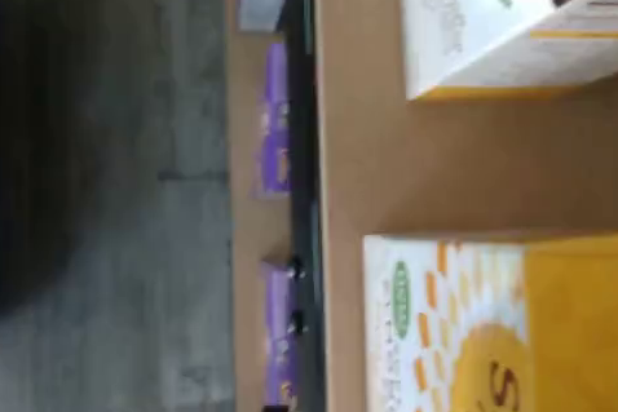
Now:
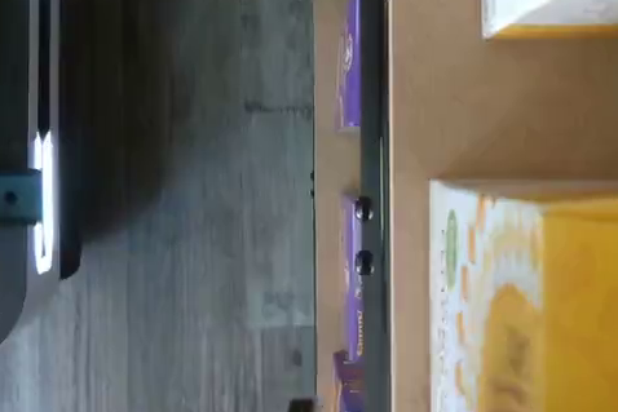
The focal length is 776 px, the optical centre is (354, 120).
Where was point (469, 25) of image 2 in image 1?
[394, 89]
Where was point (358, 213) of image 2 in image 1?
[290, 273]
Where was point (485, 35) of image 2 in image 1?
[409, 97]
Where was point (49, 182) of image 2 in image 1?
out of view
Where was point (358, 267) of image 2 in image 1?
[291, 329]
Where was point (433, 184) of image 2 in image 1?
[369, 240]
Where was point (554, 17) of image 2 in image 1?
[474, 80]
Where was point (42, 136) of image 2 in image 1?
out of view
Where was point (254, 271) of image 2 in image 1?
[167, 347]
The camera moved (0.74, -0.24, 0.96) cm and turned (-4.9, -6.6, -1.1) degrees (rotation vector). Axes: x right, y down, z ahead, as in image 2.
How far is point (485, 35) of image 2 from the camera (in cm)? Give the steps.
In image 1: (409, 97)
Lens distortion: small
Corrected for the turn = (409, 97) rotated by (4.9, 6.6, 1.1) degrees = (502, 31)
Shift in x = 502 − 485 = 17 px
Pixels from centre = 502 − 354 = 148 px
Depth = (focal length × move right − pixels from centre × move ahead) / shift = (776 × 0.74 − 148 × 0.96) / 17 = (574.24 − 142.08) / 17 = 432.16 / 17 = 25.4 cm
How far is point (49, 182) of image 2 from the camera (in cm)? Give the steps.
In image 1: out of view, so can't triangulate
Estimated depth ≈ 68.0 cm
